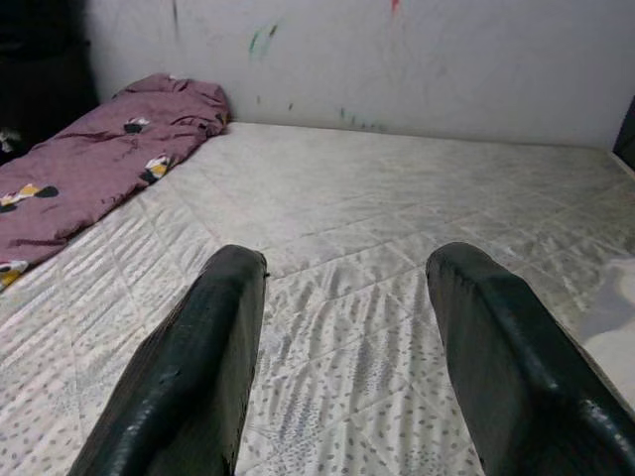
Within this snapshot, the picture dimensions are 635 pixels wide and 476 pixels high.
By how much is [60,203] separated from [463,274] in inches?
40.98

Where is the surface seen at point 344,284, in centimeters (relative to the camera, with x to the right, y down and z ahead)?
(5.2, 8.6, 70.9)

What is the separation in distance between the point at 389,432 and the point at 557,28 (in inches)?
44.21

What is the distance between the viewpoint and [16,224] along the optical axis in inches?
33.20

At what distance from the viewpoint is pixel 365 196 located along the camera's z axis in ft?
3.16

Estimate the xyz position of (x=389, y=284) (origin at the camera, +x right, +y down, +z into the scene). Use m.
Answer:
(0.130, 0.086, 0.708)

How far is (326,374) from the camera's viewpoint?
55.3 centimetres

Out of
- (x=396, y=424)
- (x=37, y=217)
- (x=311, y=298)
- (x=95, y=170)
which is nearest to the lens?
(x=396, y=424)

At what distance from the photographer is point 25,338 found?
0.62 metres

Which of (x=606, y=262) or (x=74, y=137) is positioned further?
(x=74, y=137)

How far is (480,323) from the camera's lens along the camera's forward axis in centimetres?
7.4

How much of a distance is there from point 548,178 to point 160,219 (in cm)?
95.4

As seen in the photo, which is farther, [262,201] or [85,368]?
[262,201]

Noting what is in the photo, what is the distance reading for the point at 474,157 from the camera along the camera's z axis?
114.4cm

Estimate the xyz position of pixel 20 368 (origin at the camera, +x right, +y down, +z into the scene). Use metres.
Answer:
(-0.418, 0.188, 0.573)

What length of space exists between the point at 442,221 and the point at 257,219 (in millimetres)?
402

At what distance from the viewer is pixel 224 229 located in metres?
0.86

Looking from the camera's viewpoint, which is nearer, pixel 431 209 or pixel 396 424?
pixel 396 424

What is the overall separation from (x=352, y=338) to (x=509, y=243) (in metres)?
0.41

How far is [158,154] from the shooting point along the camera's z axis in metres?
1.13

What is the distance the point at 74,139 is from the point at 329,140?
0.76 metres

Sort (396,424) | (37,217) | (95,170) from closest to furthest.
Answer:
(396,424), (37,217), (95,170)

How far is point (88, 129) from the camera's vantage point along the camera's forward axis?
3.990 feet
